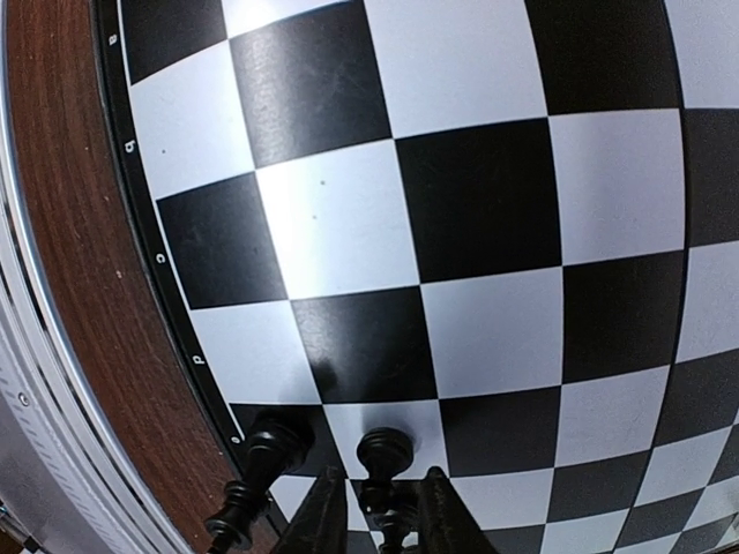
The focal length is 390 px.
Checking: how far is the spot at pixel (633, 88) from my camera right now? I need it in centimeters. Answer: Close to 6.2 centimeters.
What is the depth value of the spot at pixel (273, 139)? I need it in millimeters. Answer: 79 millimeters from the camera.
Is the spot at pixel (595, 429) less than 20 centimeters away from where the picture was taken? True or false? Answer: True.
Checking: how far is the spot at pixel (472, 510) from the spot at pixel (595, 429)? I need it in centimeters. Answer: They're about 4.8 centimeters apart.
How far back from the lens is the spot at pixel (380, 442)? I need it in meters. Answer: 0.099 meters or so.
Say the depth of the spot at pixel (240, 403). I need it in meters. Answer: Approximately 0.109 meters.
